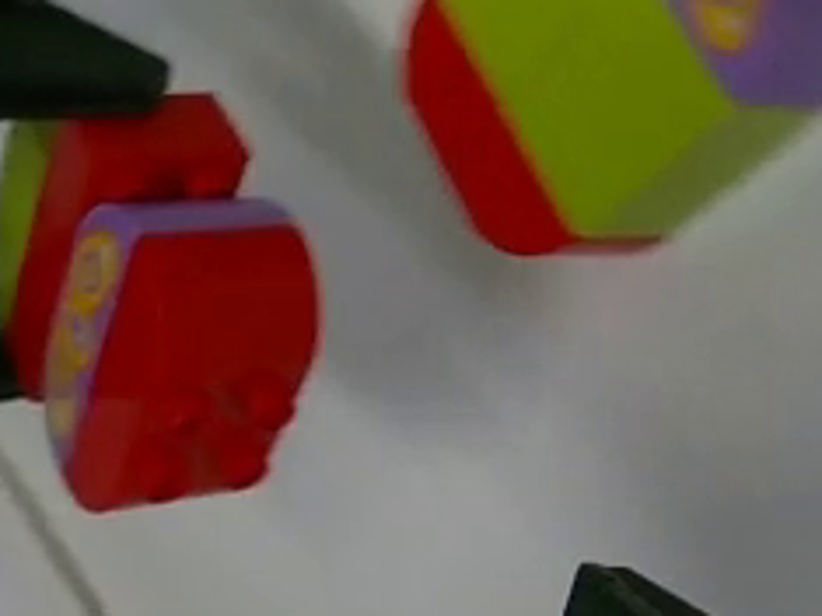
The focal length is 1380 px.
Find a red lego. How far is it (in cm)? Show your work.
Pixel: (187, 330)
Endpoints: (181, 204), (181, 498)
Size in pixels = 498 - 204 = 294 px
Real size ~ 5.2 cm
Distance = focal length * real size / size in pixels = 1380 * 5.2 / 294 = 24.4 cm
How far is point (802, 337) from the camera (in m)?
0.25
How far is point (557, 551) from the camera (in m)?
0.30
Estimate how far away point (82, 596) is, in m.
0.45
